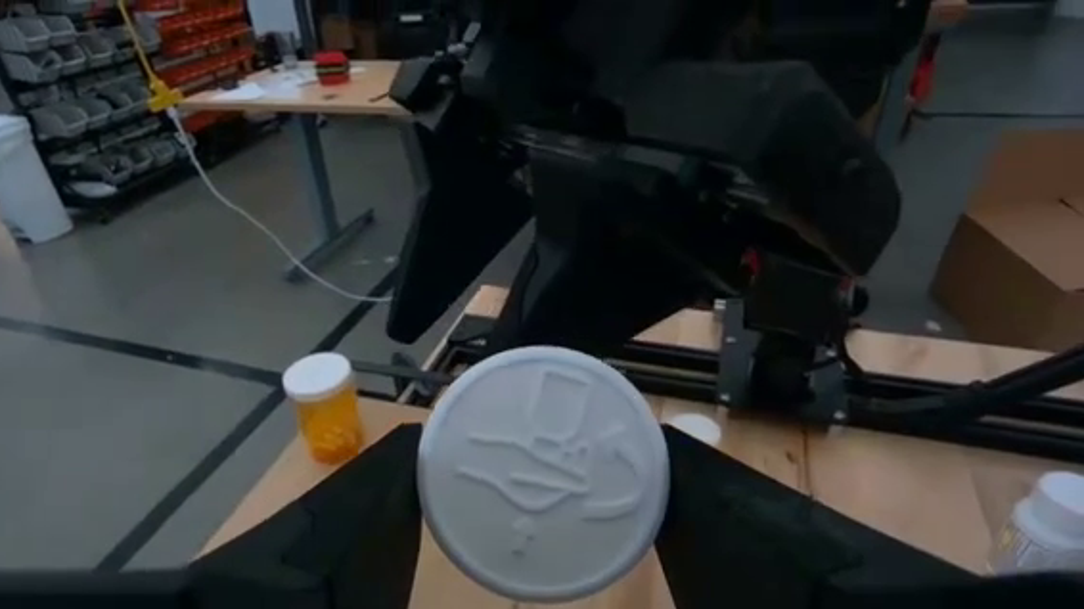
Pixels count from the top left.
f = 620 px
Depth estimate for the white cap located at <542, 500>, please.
about 8.8 centimetres
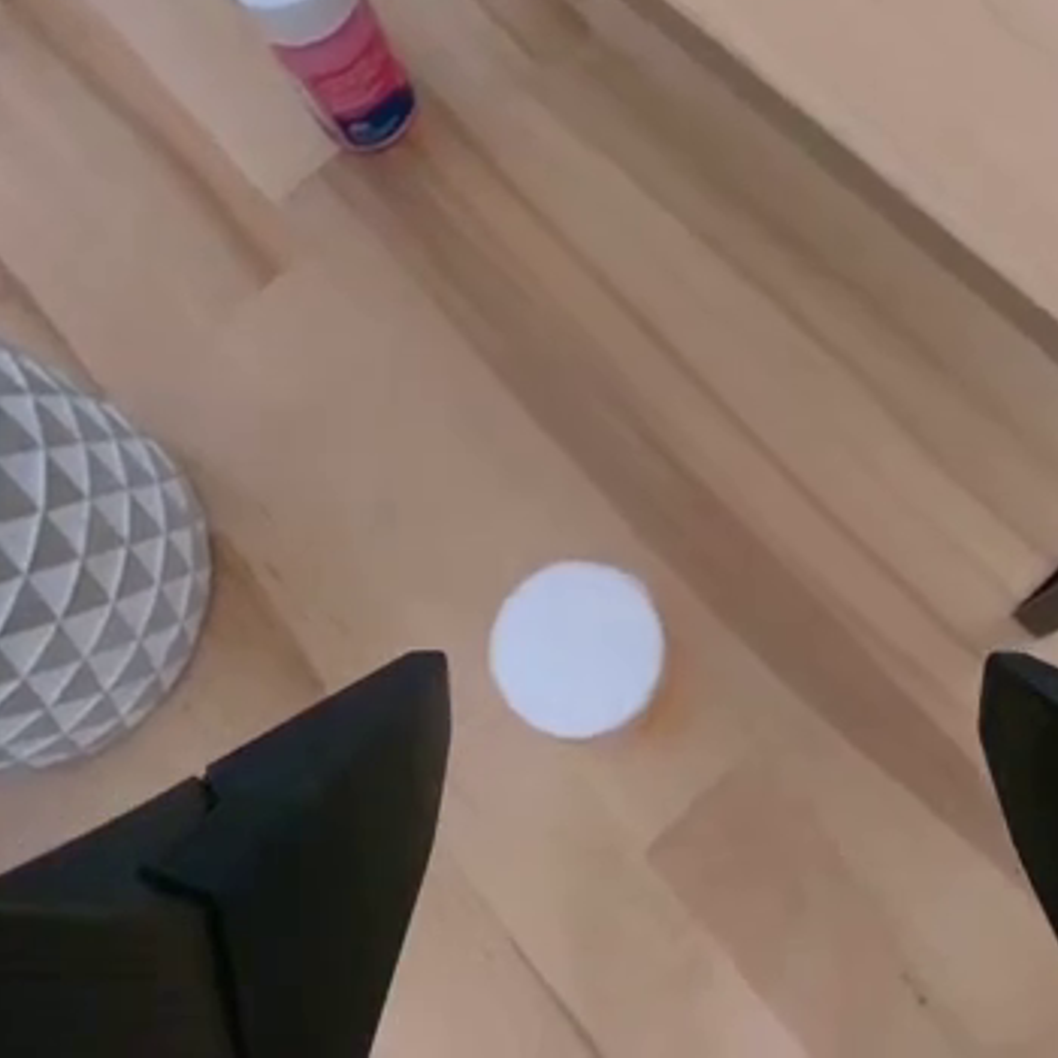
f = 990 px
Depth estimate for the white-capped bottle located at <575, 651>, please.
about 25.1 centimetres
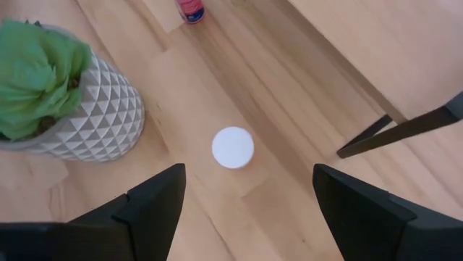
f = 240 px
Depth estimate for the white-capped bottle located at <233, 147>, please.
about 25.0 centimetres
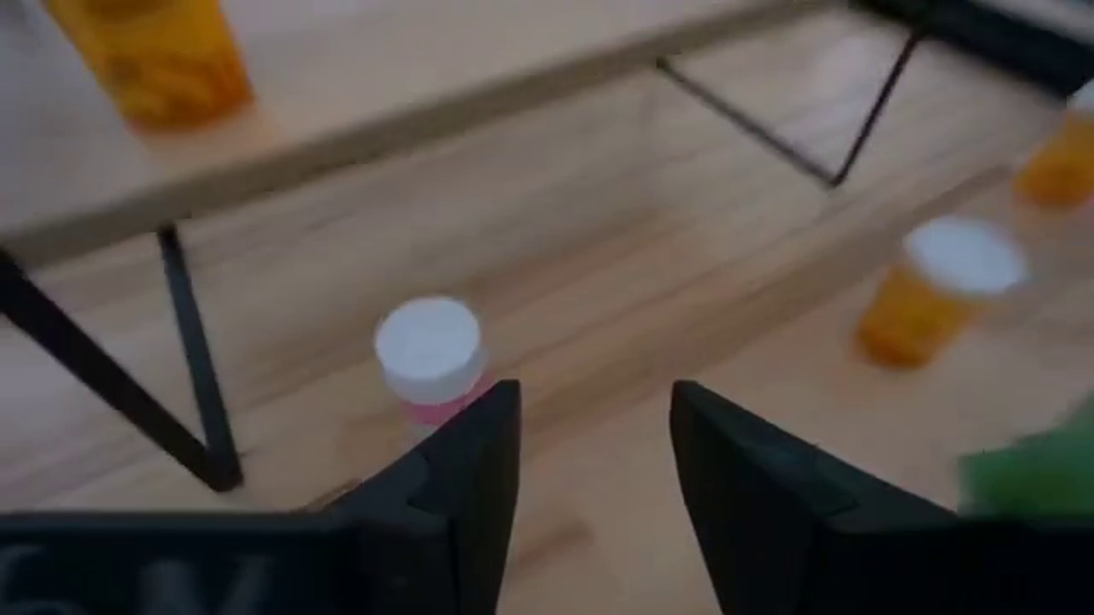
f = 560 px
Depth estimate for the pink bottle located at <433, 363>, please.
about 19.9 centimetres
